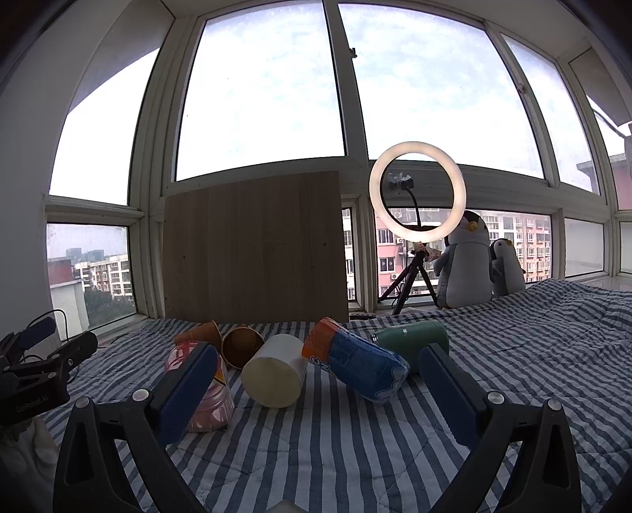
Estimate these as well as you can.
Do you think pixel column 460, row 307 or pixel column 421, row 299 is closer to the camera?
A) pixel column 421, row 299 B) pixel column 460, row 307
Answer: B
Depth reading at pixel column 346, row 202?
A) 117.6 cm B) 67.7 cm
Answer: B
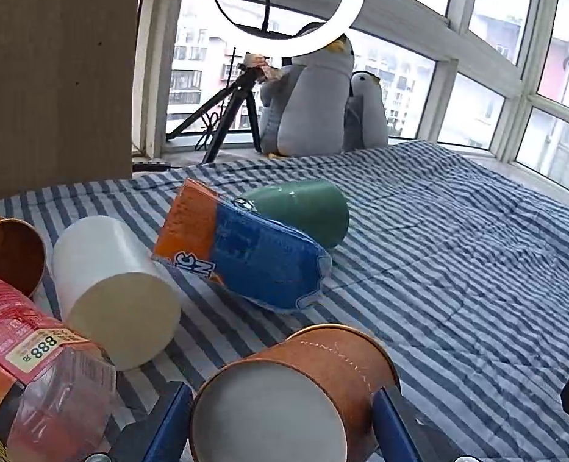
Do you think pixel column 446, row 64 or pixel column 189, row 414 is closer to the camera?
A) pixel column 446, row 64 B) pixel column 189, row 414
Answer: B
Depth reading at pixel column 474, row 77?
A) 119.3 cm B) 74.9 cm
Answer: A
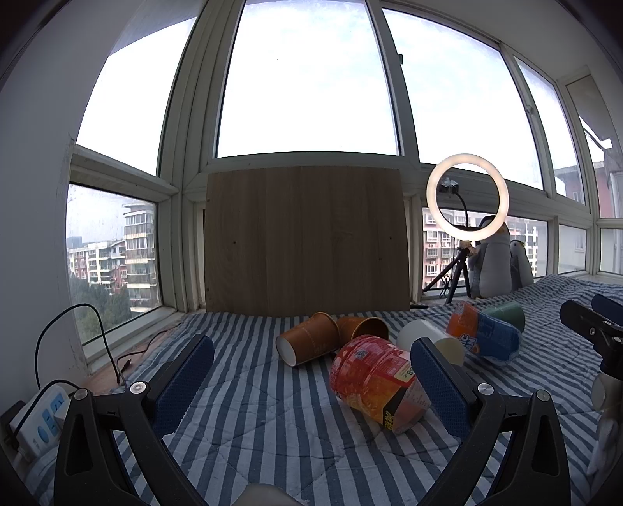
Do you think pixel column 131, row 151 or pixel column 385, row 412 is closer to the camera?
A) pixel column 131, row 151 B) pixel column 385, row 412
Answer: B
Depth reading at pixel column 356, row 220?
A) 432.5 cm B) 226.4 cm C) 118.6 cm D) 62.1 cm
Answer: D
